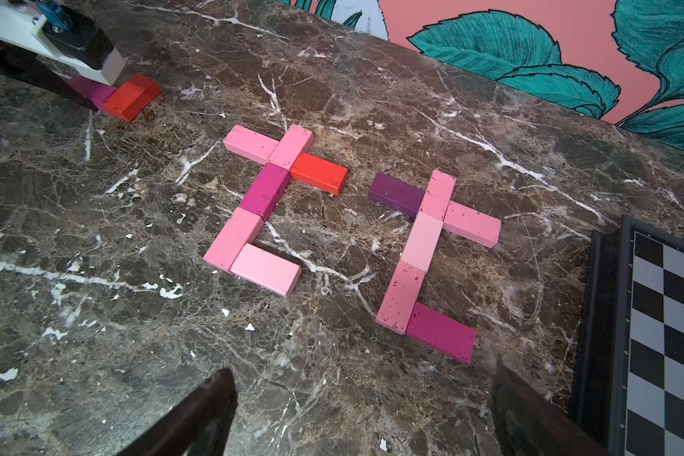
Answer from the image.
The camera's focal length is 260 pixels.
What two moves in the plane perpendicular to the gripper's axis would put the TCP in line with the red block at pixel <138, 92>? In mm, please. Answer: left 285 mm and up 94 mm
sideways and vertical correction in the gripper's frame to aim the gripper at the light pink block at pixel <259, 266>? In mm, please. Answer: left 101 mm and down 49 mm
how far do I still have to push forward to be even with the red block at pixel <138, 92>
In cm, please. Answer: 30 cm
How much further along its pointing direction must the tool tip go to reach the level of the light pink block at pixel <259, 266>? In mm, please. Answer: 146 mm
